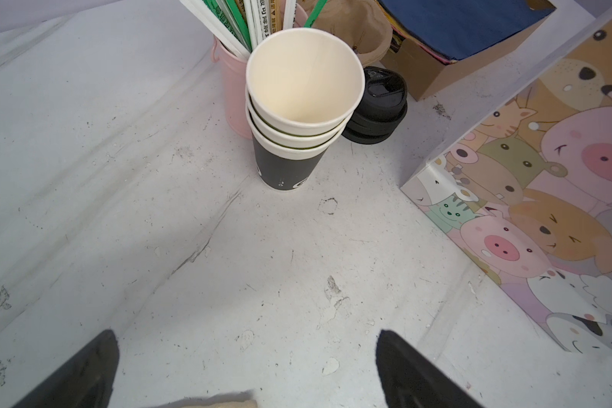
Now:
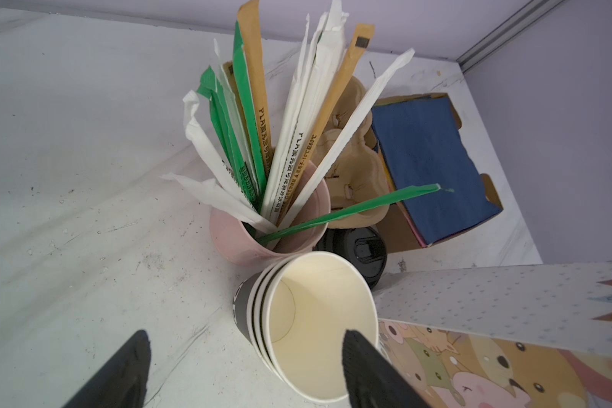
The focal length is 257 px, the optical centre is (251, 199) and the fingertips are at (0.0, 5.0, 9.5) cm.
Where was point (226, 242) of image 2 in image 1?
[239, 117]
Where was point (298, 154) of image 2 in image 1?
out of view
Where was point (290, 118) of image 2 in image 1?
out of view
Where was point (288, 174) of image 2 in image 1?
[264, 9]
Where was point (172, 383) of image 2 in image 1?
[218, 237]
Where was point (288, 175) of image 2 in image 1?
[264, 10]
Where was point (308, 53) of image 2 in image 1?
out of view
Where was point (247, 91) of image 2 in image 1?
out of view
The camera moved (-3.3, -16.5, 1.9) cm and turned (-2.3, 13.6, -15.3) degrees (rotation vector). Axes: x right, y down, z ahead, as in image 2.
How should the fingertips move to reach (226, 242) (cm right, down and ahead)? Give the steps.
Match in image 1: (239, 117)
Lens distortion: small
Without the rotation = (239, 117) rotated by (2.3, -13.6, 15.3) degrees = (201, 94)
Disparity in y = 94 - 242 = -148 px
Pixels from centre = 94 - 199 = -105 px
Depth = (focal length * move down - pixels from centre * move ahead) / disparity = (257 * (-16.5) - (-105) * 1.9) / (-148) = (-4240.5 - (-199.5)) / (-148) = -4041 / (-148) = 27.3 cm
Right of the camera ~ -2.7 cm
Down from the camera ~ 4.2 cm
From the fingertips = (right, down, depth) - fingertips = (-2.7, 4.2, 27.3) - (0.0, 5.0, 9.5) = (-2.7, -0.8, 17.8) cm
Is that point where the fingertips would close? no
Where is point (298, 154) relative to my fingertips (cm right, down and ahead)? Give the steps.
Match in image 1: out of view, so can't triangulate
Depth ~ 21.8 cm
Right of the camera ~ 4.0 cm
Down from the camera ~ -3.6 cm
From the fingertips = (right, down, depth) - fingertips = (4.0, -3.6, 21.8) - (0.0, 5.0, 9.5) = (4.0, -8.6, 12.3) cm
Is that point where the fingertips would close? no
